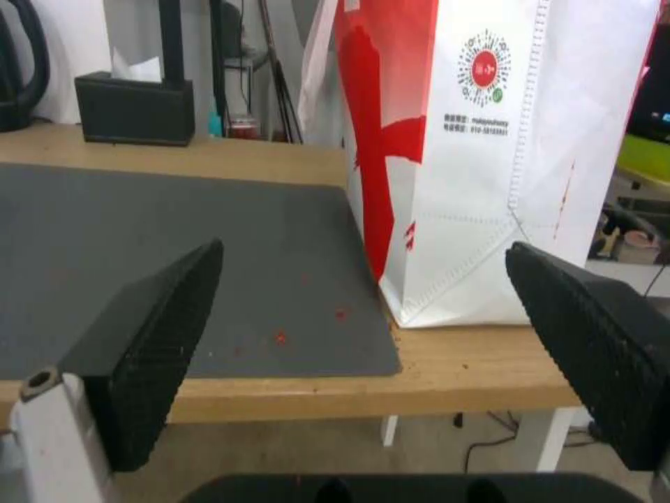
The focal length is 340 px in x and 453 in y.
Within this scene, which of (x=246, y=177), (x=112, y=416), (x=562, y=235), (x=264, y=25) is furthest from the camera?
(x=264, y=25)

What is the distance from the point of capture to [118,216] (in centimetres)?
45.2

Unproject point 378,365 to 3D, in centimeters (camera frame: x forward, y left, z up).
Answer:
(29.9, -3.6, -7.5)

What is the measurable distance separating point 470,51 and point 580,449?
1.458 meters

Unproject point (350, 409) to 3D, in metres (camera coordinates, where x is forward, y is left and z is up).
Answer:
(0.280, -0.010, -0.098)

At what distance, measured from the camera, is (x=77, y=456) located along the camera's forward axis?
5.7 centimetres

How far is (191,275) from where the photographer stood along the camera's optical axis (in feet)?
0.313

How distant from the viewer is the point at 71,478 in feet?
0.182

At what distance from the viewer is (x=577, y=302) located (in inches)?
3.42

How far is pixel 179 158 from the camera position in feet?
2.180

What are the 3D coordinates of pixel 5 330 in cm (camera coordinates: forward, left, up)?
(27.8, 27.6, -4.9)

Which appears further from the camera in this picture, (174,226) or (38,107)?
(38,107)

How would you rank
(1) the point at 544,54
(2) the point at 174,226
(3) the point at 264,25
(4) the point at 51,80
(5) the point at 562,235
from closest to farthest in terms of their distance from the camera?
(1) the point at 544,54
(5) the point at 562,235
(2) the point at 174,226
(4) the point at 51,80
(3) the point at 264,25

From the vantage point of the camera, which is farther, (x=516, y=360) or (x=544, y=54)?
(x=516, y=360)

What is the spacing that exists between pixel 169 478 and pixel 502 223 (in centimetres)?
109.3

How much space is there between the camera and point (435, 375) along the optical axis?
29.5cm

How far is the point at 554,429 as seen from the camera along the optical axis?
426 mm

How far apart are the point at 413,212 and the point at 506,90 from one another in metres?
0.105

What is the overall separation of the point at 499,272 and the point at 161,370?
12.22 inches

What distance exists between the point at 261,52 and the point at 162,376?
265.5 cm

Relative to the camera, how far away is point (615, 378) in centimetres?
7.6

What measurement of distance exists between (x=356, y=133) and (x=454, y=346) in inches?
7.47

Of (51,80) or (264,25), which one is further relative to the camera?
(264,25)
